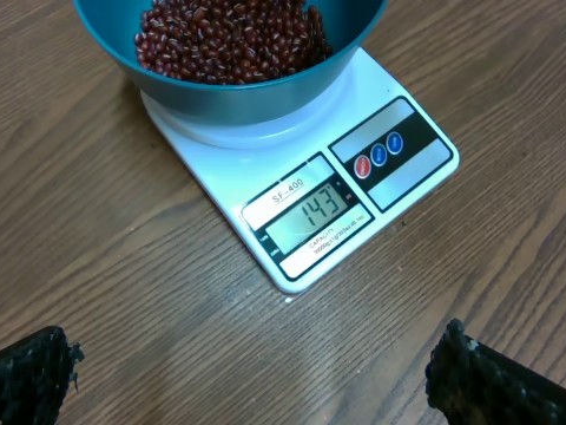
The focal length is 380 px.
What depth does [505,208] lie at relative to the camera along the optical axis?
0.880 ft

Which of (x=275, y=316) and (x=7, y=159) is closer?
(x=275, y=316)

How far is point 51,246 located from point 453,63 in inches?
12.76

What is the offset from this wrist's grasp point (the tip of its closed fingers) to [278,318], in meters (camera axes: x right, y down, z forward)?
(0.004, 0.031, 0.140)

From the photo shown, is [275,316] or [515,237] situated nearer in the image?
[275,316]

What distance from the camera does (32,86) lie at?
11.05 inches

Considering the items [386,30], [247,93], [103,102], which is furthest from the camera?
[386,30]

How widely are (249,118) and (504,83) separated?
0.22 m

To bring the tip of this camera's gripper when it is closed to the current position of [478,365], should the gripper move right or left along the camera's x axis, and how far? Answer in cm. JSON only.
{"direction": "right", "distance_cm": 4.8}

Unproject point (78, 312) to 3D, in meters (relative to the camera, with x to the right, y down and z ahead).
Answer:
(-0.127, 0.062, 0.228)

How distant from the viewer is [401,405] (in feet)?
0.73

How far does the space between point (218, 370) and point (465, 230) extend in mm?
182

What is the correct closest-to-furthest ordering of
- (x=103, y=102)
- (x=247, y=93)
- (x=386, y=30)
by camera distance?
(x=247, y=93) < (x=103, y=102) < (x=386, y=30)

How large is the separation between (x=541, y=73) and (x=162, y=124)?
29.1 centimetres

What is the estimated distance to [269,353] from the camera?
228mm

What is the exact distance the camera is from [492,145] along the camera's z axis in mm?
284

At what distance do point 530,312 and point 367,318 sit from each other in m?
0.10

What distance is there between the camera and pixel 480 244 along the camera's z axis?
25.8 cm

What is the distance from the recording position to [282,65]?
0.24m

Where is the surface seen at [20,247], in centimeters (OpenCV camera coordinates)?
(-17.3, 2.3, 24.0)

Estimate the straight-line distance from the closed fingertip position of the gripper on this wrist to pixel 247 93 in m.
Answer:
0.12

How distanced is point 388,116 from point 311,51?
6.7cm

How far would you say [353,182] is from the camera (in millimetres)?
248

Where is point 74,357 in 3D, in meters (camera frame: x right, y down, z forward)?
(-0.125, 0.086, 0.220)

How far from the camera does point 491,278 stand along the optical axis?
252 millimetres

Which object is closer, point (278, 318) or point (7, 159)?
point (278, 318)

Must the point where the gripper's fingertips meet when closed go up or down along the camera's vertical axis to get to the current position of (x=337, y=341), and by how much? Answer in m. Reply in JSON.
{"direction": "down", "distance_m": 0.044}
